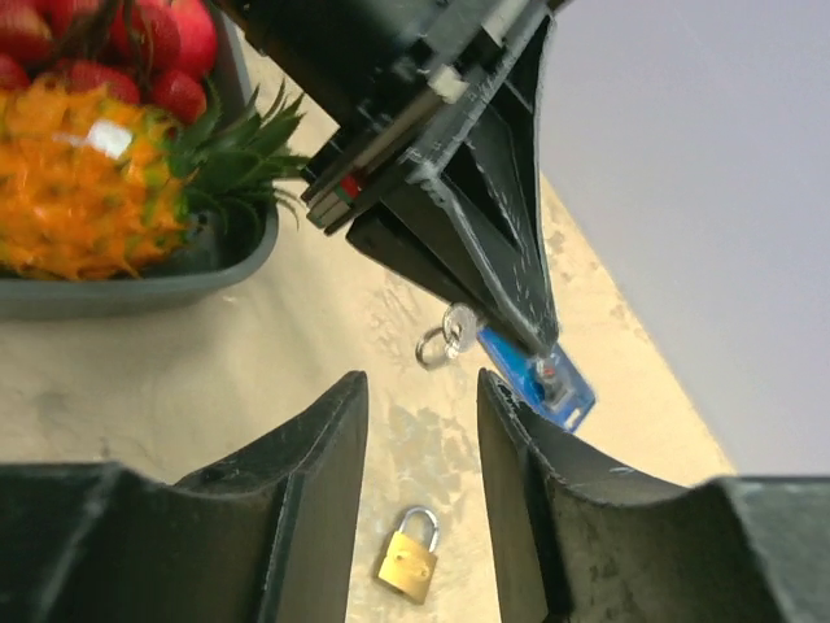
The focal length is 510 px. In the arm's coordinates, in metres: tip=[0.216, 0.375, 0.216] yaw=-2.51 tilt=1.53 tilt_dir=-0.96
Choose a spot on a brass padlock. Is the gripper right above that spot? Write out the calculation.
Brass padlock: pixel (407, 567)
Spot straight below the gripper: (236, 534)
Error right in the picture ≈ 0.107 m
Error up in the picture ≈ -0.006 m
Picture right, in the arm's axes = (cos(yaw), sin(yaw)) = (cos(-2.51), sin(-2.51)) = (-0.807, -0.590)
Picture up, in the arm's axes = (-sin(yaw), cos(yaw)) = (0.590, -0.807)
Move = error right × picture right + error up × picture up = 0.107 × (-0.807, -0.590) + (-0.006) × (0.590, -0.807) = (-0.090, -0.058) m
Goal = tip + move = (0.216, 0.375) + (-0.090, -0.058) = (0.126, 0.317) m
Length of the move = √((-0.090)² + (-0.058)²) = 0.107 m
Lined up (within 0.02 m)? 0.107 ≥ 0.02, so no
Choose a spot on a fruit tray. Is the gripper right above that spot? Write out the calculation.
Fruit tray: pixel (223, 256)
Spot straight below the gripper: (236, 534)
Error right in the picture ≈ -0.054 m
Error up in the picture ≈ 0.163 m
Picture right, in the arm's axes = (cos(yaw), sin(yaw)) = (cos(-2.51), sin(-2.51)) = (-0.807, -0.590)
Picture up, in the arm's axes = (-sin(yaw), cos(yaw)) = (0.590, -0.807)
Move = error right × picture right + error up × picture up = -0.054 × (-0.807, -0.590) + 0.163 × (0.590, -0.807) = (0.140, -0.100) m
Goal = tip + move = (0.216, 0.375) + (0.140, -0.100) = (0.356, 0.275) m
Length of the move = √(0.140² + (-0.100)²) = 0.172 m
Lined up (within 0.02 m)? 0.172 ≥ 0.02, so no
